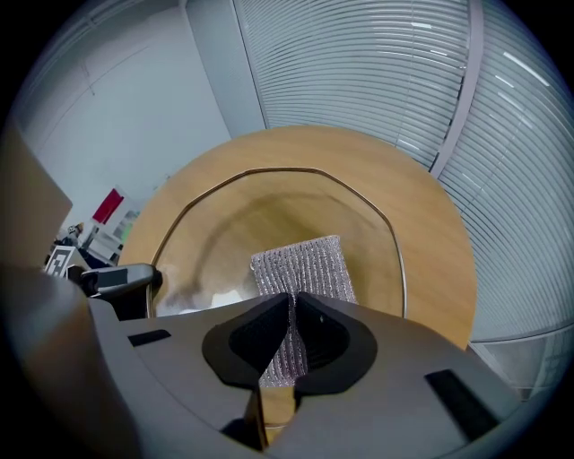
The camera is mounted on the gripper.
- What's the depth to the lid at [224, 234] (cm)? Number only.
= 23.1
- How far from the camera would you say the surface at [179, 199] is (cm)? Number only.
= 32.8
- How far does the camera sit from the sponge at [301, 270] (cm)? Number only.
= 12.4
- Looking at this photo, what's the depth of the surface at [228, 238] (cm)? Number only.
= 22.6
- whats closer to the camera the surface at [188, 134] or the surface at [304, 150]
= surface at [304, 150]
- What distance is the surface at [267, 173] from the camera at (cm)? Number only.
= 31.9
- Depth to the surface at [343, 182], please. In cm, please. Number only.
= 26.4
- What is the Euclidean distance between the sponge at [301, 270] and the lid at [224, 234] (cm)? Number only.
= 17.2
